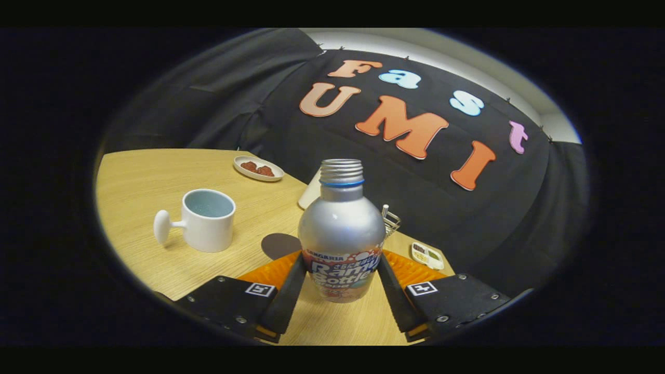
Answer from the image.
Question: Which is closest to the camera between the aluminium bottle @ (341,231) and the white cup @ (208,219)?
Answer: The aluminium bottle

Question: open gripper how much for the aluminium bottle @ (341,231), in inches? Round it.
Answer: 2 in

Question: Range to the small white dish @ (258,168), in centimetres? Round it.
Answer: 54 cm

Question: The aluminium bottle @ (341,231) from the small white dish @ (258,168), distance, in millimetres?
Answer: 540 mm

